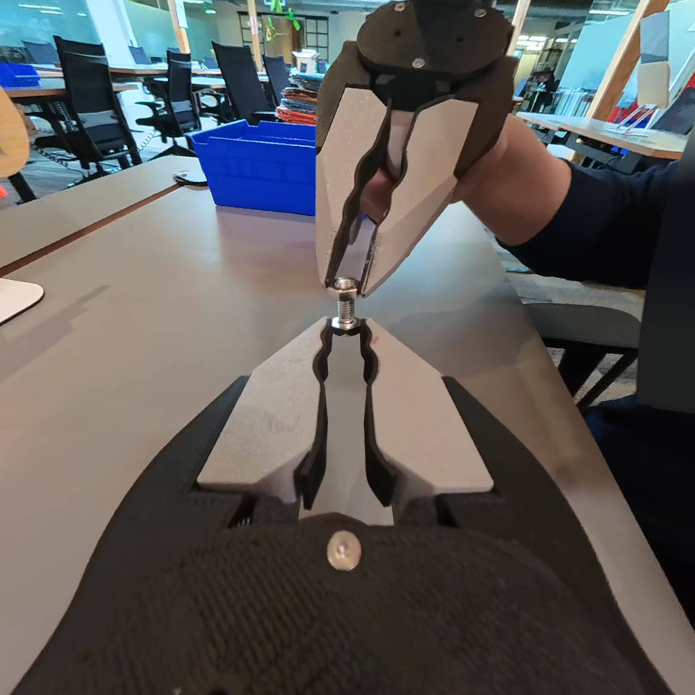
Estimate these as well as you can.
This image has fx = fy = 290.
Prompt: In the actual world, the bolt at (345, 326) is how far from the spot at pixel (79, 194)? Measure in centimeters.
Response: 66.9 cm.

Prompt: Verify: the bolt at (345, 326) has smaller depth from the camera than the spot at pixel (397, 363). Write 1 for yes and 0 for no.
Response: 0

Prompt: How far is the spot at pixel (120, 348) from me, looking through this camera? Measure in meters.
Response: 0.253 m.

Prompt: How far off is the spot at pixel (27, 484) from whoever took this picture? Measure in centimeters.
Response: 17.0 cm.

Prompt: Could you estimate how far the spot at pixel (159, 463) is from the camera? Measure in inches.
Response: 2.7 in.

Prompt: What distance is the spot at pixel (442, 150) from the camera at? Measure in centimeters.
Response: 13.0 cm.

